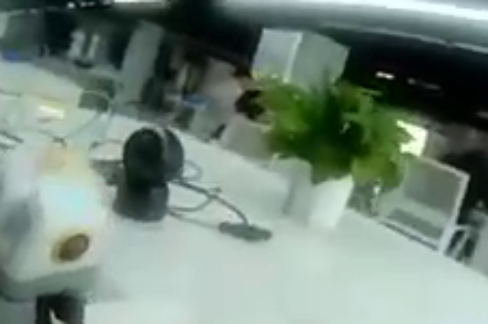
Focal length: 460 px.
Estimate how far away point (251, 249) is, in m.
0.697
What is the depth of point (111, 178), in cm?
76.4
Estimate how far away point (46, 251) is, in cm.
24.4
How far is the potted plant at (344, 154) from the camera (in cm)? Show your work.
Physical size ≈ 26.2 cm
Opposite edges: (275, 154), (400, 154)
Apparent size = 400 - 275 = 125 px
Depth = focal length × physical size / apparent size = 460 × 26.2 / 125 = 96.4 cm
